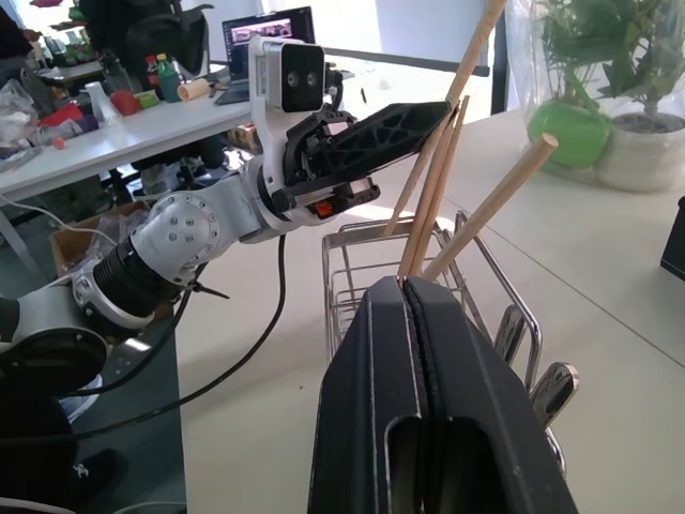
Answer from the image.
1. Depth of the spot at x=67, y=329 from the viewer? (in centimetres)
29.1 centimeters
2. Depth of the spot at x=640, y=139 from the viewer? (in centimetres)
53.2 centimeters
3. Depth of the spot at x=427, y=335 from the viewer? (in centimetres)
7.0 centimeters
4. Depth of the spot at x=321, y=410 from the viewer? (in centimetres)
6.5 centimeters
